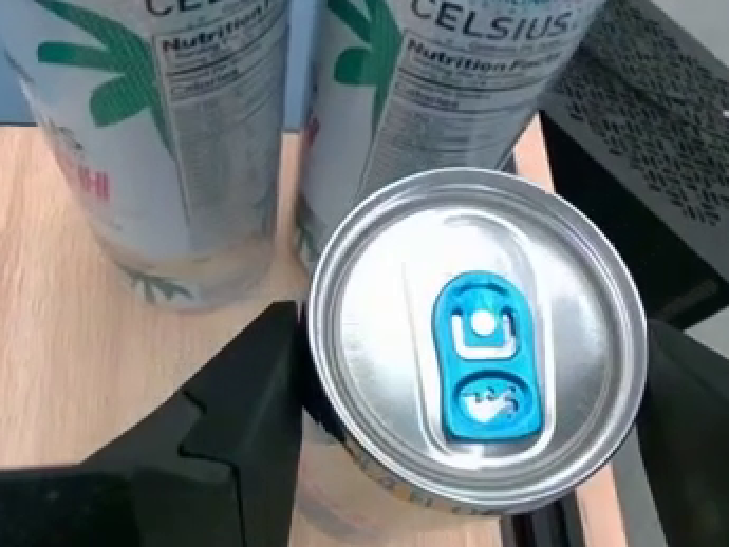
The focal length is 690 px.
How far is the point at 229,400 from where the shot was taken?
77mm

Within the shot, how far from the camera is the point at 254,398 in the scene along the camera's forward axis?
7.7 cm

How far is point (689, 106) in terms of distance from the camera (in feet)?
2.27

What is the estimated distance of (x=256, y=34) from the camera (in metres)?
0.12

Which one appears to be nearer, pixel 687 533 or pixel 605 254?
pixel 687 533

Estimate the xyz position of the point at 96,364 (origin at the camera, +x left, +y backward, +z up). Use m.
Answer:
(0.082, -0.219, -0.028)

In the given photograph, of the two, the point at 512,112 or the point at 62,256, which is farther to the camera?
the point at 62,256

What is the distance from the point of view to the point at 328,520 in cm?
20.9

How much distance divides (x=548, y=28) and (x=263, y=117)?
0.06 meters

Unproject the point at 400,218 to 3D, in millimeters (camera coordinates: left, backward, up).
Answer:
(-6, -107, 9)

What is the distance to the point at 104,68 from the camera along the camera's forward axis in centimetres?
11.2

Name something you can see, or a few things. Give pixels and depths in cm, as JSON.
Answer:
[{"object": "blue-tabbed can", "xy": [478, 357], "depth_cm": 10.0}]

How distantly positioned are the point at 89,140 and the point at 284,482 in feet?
0.27

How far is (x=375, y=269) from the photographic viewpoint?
0.10 meters

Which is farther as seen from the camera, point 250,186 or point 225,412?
point 250,186

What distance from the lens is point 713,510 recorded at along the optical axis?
0.253ft

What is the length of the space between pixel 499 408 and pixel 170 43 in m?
0.07

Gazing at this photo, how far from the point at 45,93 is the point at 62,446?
0.12 m
